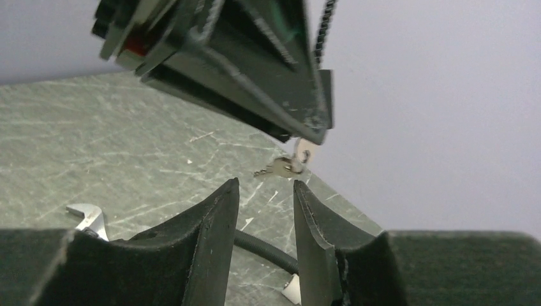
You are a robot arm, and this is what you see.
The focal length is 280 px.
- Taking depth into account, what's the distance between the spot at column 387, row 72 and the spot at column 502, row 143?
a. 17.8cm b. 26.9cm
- b
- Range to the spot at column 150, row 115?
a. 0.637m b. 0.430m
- a
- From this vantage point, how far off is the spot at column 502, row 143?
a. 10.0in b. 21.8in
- b
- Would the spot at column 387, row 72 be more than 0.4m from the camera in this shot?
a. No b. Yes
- b
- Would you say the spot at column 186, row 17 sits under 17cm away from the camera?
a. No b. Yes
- b
